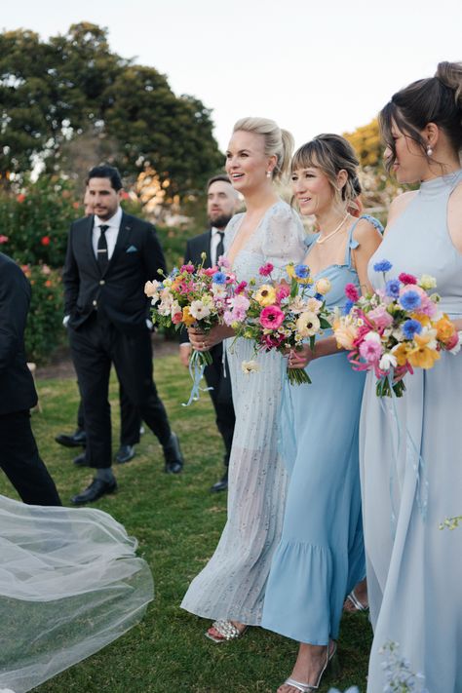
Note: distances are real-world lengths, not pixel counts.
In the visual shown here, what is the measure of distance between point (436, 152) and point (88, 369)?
390 cm

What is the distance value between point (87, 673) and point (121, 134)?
98.0 ft

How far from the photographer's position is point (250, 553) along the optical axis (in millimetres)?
3760

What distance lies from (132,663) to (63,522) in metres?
0.90

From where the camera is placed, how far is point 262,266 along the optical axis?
11.4 ft

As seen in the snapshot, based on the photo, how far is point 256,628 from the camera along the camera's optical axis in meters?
3.86

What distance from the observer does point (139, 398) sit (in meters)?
6.28

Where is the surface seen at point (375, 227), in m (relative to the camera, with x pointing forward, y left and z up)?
(3.36, -0.67, 0.55)

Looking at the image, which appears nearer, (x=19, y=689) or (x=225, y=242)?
(x=19, y=689)

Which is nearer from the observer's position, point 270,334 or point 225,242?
point 270,334

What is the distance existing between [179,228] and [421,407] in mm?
15720

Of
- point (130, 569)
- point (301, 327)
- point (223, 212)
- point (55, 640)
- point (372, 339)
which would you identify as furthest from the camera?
point (223, 212)

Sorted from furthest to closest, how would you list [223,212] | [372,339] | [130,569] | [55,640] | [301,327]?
[223,212], [130,569], [55,640], [301,327], [372,339]

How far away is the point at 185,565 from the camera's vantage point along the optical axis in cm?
465

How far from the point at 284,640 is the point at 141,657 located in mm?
729

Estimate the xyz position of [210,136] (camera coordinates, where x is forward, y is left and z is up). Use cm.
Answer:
(3378, 98, 981)

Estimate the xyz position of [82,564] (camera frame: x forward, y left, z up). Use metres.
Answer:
(4.02, 0.83, -1.22)

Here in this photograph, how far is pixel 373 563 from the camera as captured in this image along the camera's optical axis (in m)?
3.07

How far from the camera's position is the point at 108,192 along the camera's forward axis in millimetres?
6059

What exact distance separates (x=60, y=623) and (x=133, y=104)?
3043 centimetres

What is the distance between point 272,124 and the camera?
383 cm

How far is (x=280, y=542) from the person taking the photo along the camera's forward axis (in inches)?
135
